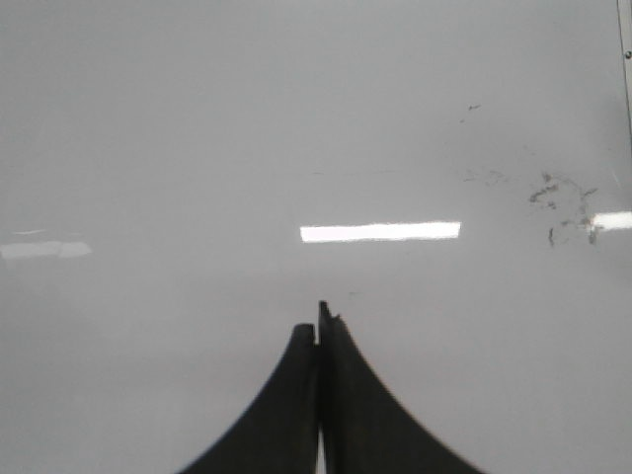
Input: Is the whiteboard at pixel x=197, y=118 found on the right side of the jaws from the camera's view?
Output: No.
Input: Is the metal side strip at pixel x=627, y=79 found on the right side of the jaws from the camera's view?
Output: Yes.
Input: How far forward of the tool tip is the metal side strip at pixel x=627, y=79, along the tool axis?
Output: Approx. 31.3 centimeters.
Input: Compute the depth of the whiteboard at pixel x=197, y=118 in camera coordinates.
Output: The camera is 41.0 centimeters from the whiteboard at pixel x=197, y=118.
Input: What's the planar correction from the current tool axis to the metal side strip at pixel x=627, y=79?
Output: To center the metal side strip at pixel x=627, y=79 on the tool axis, the gripper moves 24.7 centimeters right and 4.3 centimeters up.
